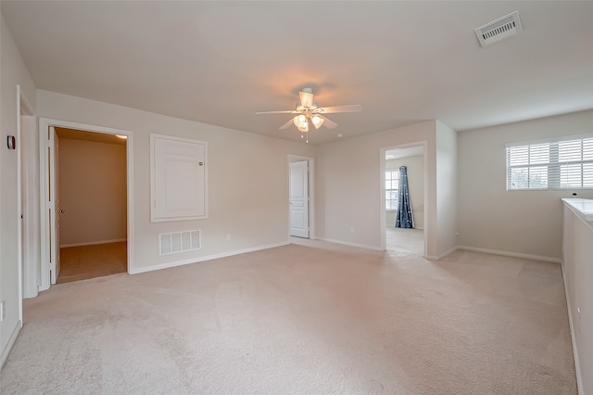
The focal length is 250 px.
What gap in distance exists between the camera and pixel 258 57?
2.34 m

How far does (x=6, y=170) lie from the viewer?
6.09 ft

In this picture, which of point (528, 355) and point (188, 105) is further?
point (188, 105)

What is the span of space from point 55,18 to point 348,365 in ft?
10.7

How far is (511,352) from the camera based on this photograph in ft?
5.93

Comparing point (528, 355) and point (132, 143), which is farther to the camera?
point (132, 143)

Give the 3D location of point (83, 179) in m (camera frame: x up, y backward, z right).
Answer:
(0.43, -5.95, -5.09)

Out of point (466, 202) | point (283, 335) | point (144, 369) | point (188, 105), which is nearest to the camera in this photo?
point (144, 369)

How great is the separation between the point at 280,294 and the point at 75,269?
11.4ft

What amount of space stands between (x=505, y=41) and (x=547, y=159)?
3513 millimetres

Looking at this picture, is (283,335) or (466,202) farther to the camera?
(466,202)

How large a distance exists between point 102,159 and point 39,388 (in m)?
6.08

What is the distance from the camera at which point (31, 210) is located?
117 inches

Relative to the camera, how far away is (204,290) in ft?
9.86

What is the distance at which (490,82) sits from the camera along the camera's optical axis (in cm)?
288

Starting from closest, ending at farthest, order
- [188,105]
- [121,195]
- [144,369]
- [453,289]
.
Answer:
1. [144,369]
2. [453,289]
3. [188,105]
4. [121,195]

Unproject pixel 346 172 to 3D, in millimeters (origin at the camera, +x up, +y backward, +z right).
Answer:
(569, -5766, 1149)

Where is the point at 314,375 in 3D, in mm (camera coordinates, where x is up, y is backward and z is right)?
(-1134, -1590, 115)

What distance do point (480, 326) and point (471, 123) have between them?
391cm

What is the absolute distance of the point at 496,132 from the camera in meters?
4.82

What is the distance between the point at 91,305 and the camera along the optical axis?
8.57ft

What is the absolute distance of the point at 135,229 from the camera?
12.3 ft

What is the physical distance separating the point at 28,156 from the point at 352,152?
5227mm
